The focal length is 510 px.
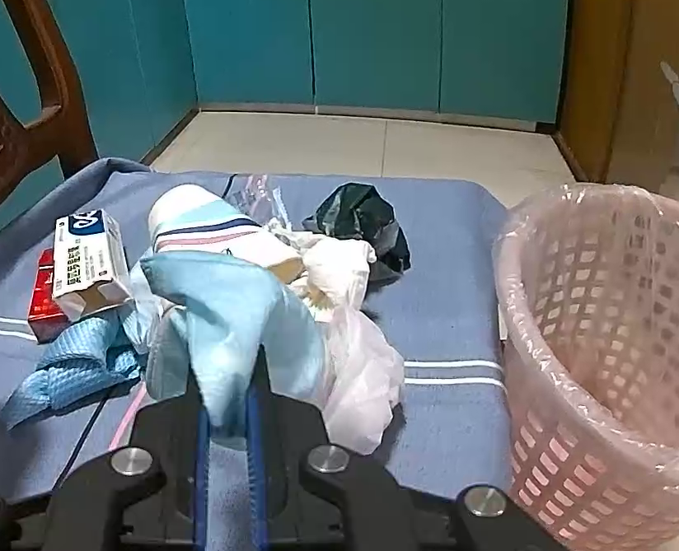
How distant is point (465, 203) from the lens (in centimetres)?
45.4

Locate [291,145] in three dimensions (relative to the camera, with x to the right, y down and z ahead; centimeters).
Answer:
(-14.2, -39.7, 151.5)

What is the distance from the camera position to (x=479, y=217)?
0.442m

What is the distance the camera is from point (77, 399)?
0.278 m

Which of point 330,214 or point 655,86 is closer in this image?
point 330,214

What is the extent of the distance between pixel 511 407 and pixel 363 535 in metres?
0.252

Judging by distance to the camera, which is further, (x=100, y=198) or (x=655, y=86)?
(x=655, y=86)

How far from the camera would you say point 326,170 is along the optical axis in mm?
1394

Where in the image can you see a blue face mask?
(237, 325)

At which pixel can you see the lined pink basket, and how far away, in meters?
(657, 358), 0.405 meters

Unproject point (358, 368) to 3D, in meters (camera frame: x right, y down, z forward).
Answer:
(0.010, 0.044, 0.238)

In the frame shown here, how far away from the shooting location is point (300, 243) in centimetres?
30.7

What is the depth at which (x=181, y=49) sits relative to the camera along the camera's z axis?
1.498 meters

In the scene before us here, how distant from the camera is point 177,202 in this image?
12.16 inches

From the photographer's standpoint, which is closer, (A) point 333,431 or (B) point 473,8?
(A) point 333,431

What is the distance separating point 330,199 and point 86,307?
17.9 cm

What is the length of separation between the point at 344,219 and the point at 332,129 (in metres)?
1.341

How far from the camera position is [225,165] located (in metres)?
1.418

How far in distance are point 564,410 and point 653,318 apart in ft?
0.812
